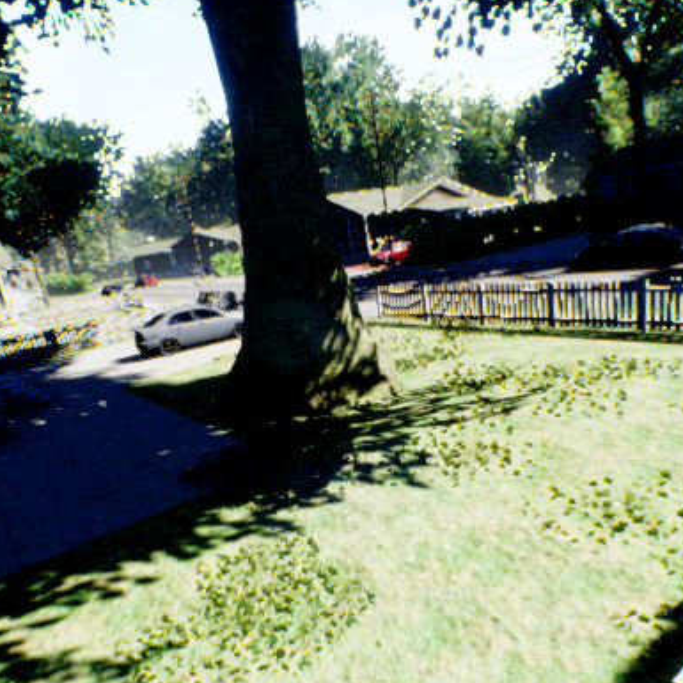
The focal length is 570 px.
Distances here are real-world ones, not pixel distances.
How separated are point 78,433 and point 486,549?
34.7 ft

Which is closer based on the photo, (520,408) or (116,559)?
(116,559)

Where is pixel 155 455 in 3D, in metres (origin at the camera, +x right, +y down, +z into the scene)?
(-3.67, 2.27, 10.94)

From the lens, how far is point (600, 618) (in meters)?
4.87

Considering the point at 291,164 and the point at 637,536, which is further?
the point at 291,164

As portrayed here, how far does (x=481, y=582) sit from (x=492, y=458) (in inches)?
122

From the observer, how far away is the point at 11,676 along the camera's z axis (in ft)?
17.0

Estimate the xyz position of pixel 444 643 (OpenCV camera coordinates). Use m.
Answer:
(0.92, 2.71, 4.83)

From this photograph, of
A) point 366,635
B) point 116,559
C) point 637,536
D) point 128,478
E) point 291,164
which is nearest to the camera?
point 366,635

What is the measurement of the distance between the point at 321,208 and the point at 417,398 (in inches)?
173

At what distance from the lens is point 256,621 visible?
5443 mm

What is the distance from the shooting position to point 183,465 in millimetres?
10140

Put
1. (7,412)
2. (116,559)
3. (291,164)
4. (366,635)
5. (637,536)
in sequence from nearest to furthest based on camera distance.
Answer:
(366,635) → (637,536) → (116,559) → (291,164) → (7,412)

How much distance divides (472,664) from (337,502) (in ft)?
11.5

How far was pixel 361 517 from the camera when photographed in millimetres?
7315

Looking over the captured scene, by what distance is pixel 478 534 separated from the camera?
21.3ft

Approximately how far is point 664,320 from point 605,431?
7.76 m

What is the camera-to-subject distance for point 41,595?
6552 mm

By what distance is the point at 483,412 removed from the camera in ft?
34.2

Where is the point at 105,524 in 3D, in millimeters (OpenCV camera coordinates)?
(-3549, 2766, 8222)

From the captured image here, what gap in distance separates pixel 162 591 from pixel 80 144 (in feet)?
135

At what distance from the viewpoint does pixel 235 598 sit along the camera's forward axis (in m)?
5.86

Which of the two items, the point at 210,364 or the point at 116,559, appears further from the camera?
the point at 210,364
